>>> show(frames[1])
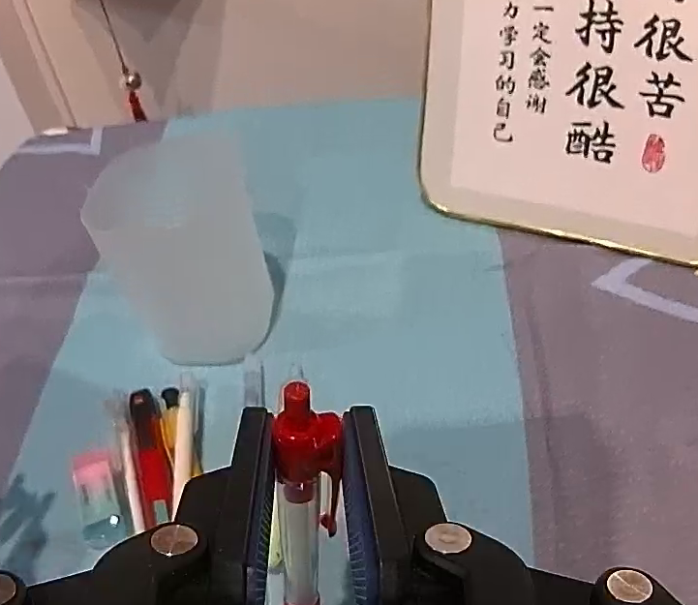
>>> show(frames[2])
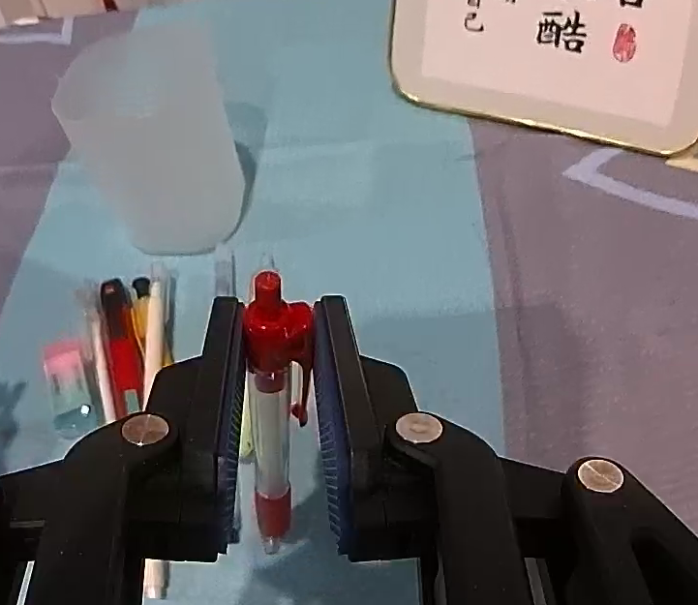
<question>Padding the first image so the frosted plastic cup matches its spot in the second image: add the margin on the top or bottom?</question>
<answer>bottom</answer>
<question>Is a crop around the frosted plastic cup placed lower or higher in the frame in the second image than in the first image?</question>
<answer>higher</answer>
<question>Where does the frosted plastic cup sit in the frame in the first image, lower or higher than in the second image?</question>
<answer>lower</answer>
